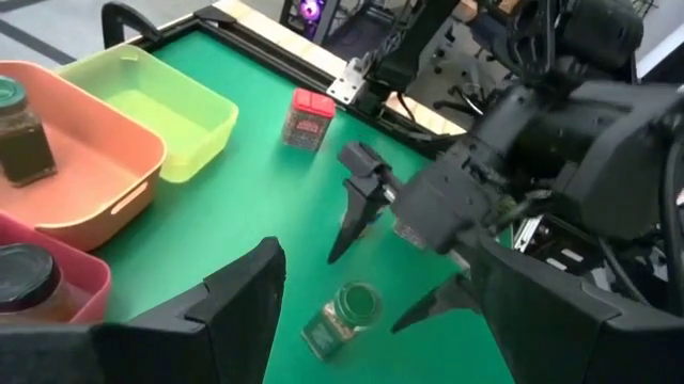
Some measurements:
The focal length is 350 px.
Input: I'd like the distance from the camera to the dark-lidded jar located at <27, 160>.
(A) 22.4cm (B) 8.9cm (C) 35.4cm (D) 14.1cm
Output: (C)
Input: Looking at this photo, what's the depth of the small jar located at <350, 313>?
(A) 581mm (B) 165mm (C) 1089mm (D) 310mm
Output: (D)
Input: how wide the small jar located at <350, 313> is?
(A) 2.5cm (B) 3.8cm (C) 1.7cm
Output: (B)
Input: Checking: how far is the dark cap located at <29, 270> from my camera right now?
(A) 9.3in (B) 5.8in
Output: (A)
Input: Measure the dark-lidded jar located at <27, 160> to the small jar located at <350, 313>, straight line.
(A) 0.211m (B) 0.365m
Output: (B)
